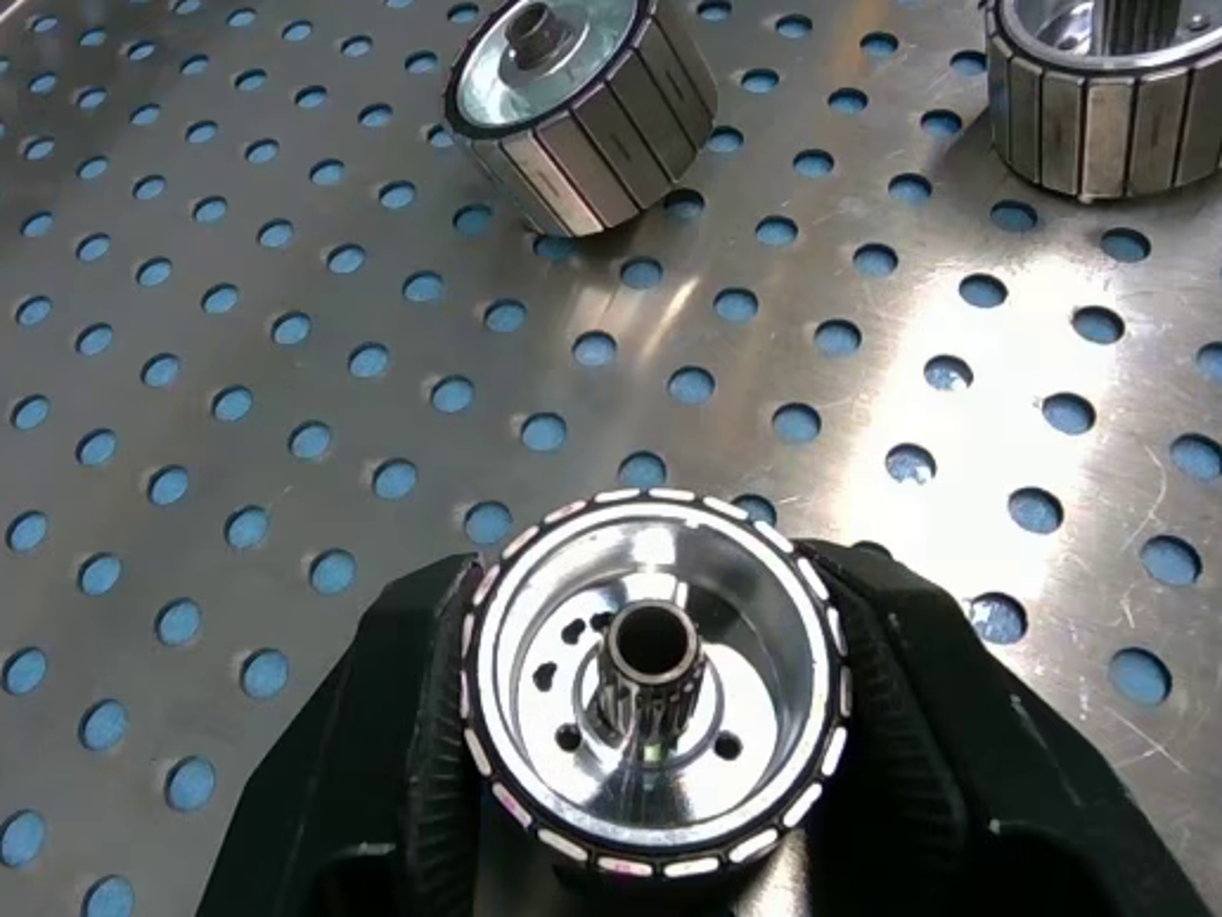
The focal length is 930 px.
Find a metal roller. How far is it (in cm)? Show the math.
Pixel: (581, 91)
Endpoints: (481, 163), (687, 33)
Size in the image = sqrt((687 - 481)**2 + (163 - 33)**2) = 244 px
Actual size ~ 3.7 cm
Distance = focal length * actual size / size in the image = 930 * 3.7 / 244 = 14.1 cm
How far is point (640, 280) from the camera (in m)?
0.145
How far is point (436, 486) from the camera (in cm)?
13.2
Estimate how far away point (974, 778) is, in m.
0.068
